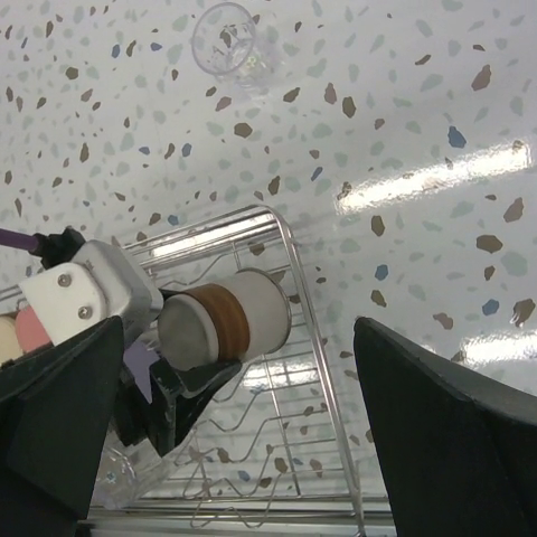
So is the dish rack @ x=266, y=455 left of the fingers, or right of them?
right
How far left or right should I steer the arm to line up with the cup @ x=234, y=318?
0.4 centimetres left
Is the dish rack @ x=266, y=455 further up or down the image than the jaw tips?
down
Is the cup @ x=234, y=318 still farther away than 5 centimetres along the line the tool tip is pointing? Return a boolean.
true
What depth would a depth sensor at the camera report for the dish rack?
approx. 49.5 centimetres
